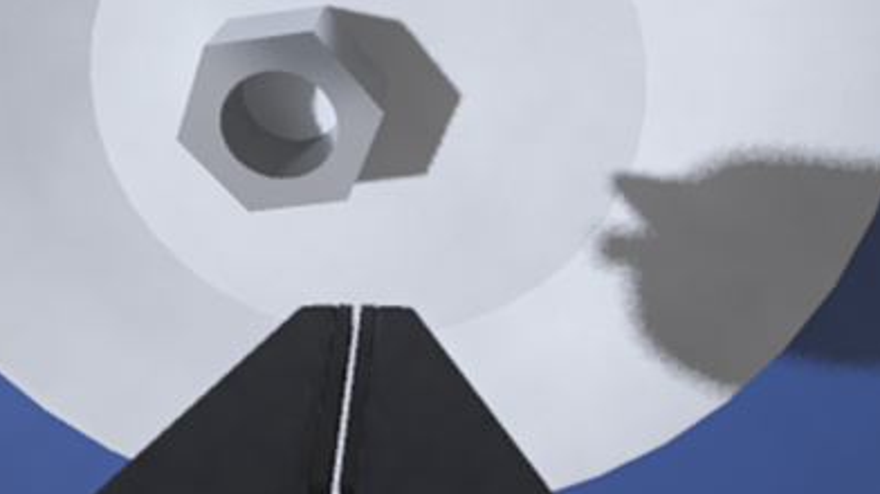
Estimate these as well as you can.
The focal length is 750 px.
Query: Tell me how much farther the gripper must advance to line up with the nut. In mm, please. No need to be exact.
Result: 61 mm
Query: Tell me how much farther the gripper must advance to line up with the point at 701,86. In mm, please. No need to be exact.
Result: 69 mm
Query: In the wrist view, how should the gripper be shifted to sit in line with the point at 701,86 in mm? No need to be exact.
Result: right 71 mm, then up 10 mm
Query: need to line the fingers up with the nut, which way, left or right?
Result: left
